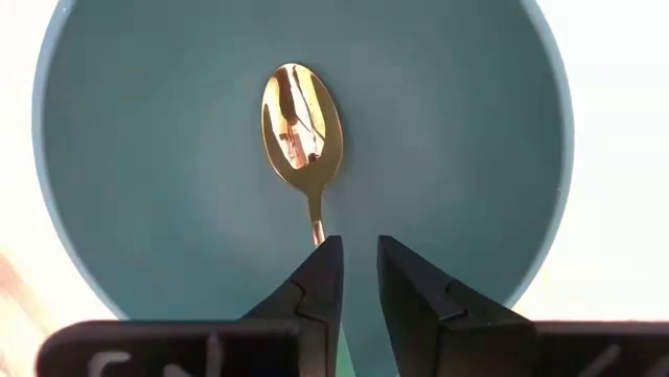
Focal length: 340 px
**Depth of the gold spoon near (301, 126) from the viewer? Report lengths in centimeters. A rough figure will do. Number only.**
15

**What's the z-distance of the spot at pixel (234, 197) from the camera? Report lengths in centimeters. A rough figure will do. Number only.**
17

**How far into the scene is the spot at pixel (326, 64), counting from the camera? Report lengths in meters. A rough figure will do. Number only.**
0.15

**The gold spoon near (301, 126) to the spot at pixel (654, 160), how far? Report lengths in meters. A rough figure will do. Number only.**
0.18

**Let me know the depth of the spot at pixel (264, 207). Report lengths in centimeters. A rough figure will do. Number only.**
17

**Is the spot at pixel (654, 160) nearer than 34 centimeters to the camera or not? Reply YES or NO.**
YES

